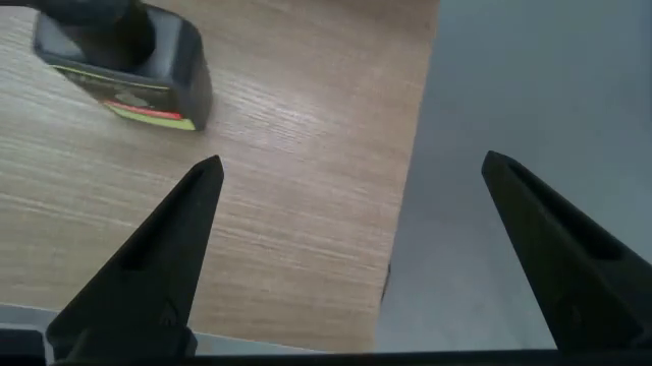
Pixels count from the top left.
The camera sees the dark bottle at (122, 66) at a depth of 15.6 centimeters.
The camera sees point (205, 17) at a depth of 26.2 centimeters.
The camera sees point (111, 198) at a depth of 23.1 centimeters.
